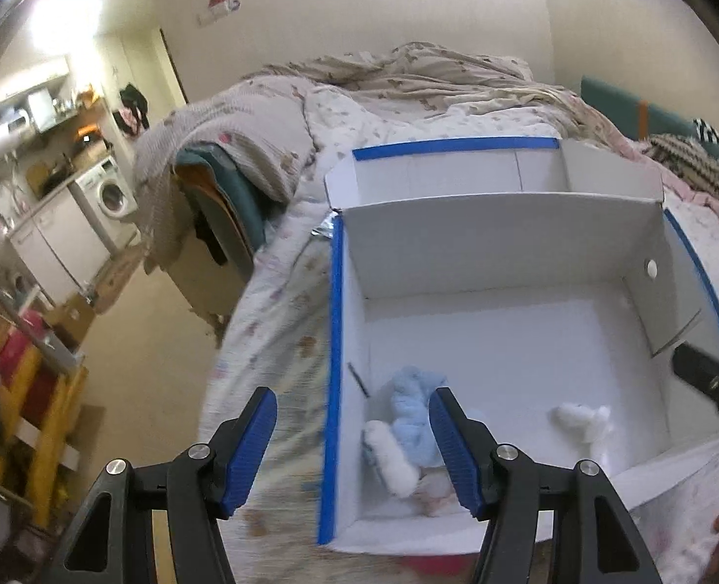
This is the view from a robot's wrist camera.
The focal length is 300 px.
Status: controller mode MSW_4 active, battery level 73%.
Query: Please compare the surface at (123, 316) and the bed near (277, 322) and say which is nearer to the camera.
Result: The bed near (277, 322) sits closer.
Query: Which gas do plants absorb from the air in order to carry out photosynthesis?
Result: Carbon dioxide
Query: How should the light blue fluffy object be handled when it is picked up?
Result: It should be grasped gently around its middle, as it appears soft and could be squashed by a tight grip.
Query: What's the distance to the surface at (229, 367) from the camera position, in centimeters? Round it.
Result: Around 32 cm.
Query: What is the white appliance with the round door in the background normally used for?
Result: It is normally used for washing clothes and other laundry.
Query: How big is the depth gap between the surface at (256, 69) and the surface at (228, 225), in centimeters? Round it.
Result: 69 cm behind.
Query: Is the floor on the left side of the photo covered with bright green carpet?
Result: No, the visible floor on the left is a plain beige or tan colour.
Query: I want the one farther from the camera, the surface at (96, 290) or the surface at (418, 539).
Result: I think the surface at (96, 290).
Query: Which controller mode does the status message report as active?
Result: The status message reports that controller mode MSW_4 is active.
